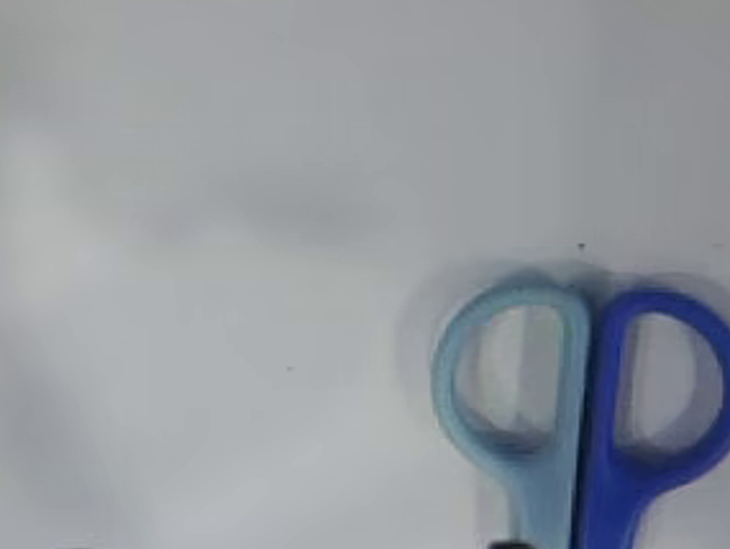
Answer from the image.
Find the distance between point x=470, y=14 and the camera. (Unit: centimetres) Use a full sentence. The camera sees point x=470, y=14 at a depth of 22.4 centimetres.
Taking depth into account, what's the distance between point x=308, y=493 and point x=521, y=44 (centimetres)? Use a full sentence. Point x=308, y=493 and point x=521, y=44 are 8.9 centimetres apart.
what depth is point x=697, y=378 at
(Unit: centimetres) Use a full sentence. In this image, the depth of point x=697, y=378 is roughly 22.0 centimetres.
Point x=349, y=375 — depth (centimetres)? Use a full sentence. Point x=349, y=375 has a depth from the camera of 22.8 centimetres.
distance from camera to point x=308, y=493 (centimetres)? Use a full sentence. From the viewpoint of this photo, point x=308, y=493 is 22.9 centimetres away.
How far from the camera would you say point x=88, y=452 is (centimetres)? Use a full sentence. In camera coordinates, point x=88, y=452 has a depth of 23.4 centimetres.
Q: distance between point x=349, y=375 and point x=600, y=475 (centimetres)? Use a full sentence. The actual distance between point x=349, y=375 and point x=600, y=475 is close to 4.7 centimetres.
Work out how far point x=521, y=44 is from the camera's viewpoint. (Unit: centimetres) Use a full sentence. The distance between the lens and point x=521, y=44 is 22.3 centimetres.
